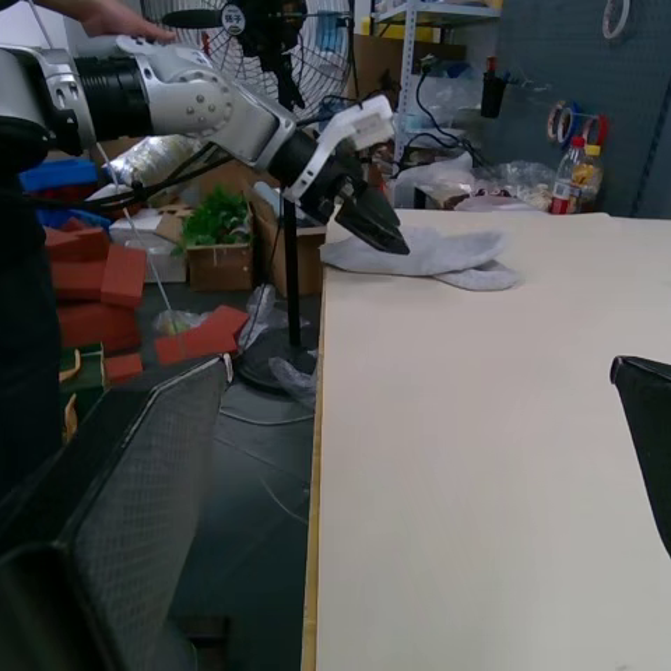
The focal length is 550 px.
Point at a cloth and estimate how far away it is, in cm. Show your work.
Pixel: (462, 262)
Opposite edges: (320, 251), (496, 262)
Apparent size = √((496 - 320)² + (262 - 251)²) = 176 px
True size ≈ 17.1 cm
Distance from the camera = focal length · true size / apparent size = 550 · 17.1 / 176 = 53.4 cm
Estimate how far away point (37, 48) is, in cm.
35.3
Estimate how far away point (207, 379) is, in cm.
9.4
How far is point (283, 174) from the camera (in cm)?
45.9
